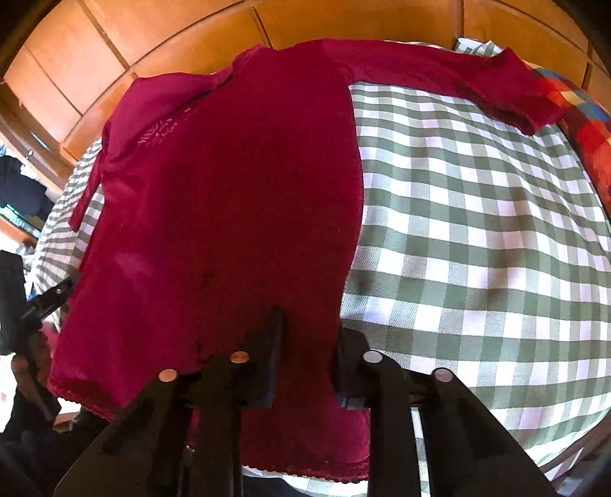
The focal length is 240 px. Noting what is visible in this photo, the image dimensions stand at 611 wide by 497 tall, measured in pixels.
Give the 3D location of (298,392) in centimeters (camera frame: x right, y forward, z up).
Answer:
(-0.3, 9.2, -6.0)

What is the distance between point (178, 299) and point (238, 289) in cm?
4.1

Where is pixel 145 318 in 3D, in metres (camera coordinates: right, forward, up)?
(-0.103, 0.123, -0.040)

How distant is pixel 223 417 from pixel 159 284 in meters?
0.111

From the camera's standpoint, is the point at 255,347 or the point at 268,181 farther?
the point at 268,181

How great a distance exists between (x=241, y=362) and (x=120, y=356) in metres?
0.117

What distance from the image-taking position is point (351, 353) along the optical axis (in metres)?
0.078

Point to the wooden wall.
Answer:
(160, 50)

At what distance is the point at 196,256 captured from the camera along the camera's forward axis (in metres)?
0.128

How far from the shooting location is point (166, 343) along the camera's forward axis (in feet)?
0.377

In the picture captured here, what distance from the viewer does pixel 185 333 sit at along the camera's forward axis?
0.115 meters

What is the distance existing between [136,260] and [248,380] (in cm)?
13.0

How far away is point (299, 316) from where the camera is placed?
10.4 cm

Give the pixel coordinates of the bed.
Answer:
[477,214]

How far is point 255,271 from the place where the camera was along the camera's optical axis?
0.383ft

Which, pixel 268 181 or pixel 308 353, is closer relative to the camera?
pixel 308 353

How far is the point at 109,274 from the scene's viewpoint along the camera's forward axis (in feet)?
0.446

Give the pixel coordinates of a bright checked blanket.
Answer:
(584,115)

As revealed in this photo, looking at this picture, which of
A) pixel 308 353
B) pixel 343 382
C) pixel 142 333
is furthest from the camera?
pixel 142 333

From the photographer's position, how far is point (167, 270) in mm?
130
